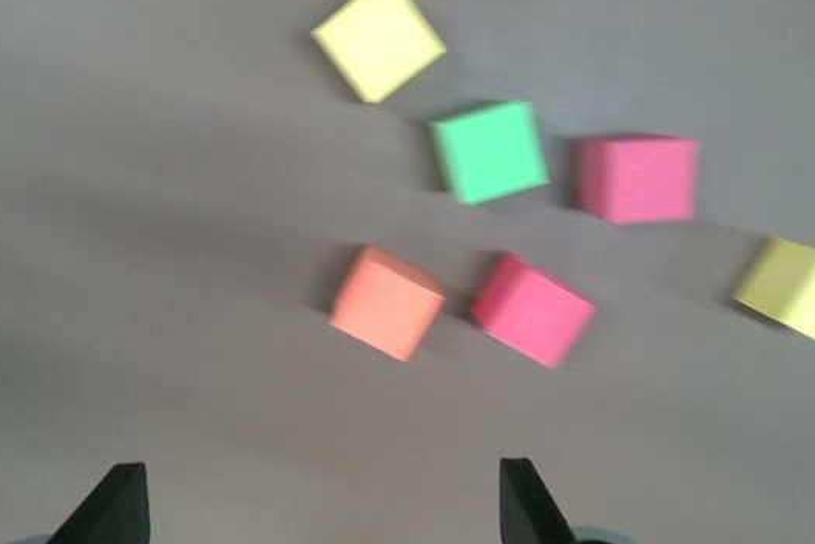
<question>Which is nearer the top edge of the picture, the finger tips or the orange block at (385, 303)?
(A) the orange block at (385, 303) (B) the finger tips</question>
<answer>(A)</answer>
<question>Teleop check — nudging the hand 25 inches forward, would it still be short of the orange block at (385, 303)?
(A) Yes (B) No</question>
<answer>(B)</answer>
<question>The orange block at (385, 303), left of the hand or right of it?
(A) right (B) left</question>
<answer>(A)</answer>
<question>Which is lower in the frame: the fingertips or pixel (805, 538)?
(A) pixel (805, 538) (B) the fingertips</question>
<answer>(A)</answer>
